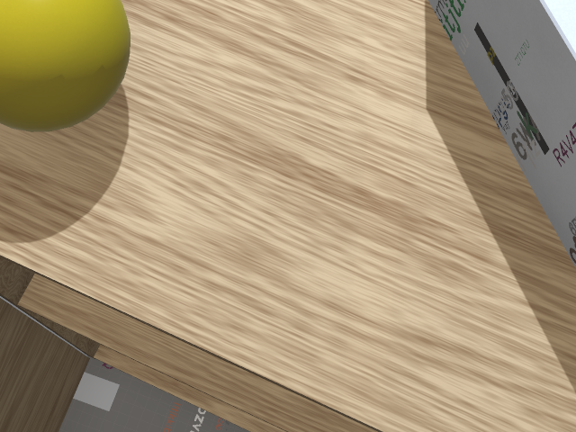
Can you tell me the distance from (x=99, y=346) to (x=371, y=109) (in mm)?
502

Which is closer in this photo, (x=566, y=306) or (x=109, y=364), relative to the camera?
(x=566, y=306)

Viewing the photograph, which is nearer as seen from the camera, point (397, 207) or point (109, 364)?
point (397, 207)

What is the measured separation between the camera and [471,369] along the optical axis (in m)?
0.30

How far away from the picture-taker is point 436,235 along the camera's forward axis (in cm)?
31.5

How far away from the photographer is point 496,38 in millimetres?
300

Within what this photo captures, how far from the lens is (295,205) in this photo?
31.8cm

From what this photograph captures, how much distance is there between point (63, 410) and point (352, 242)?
50.1 cm

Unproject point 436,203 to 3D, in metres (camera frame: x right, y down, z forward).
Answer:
(0.056, -0.005, 0.319)

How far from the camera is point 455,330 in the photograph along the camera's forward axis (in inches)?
11.97

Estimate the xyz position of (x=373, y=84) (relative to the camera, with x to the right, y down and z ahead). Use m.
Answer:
(0.034, -0.052, 0.334)

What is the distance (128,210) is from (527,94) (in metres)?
0.15

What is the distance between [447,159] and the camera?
0.32 m

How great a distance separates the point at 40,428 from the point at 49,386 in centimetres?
4.3

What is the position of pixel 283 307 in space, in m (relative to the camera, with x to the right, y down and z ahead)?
(-0.002, 0.033, 0.306)

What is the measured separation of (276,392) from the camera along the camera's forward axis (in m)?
0.52

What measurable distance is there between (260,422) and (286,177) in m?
0.46

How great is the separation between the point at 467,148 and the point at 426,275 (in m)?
0.05

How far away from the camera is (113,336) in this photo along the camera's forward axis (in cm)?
53.3

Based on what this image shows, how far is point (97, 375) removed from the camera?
0.76 metres
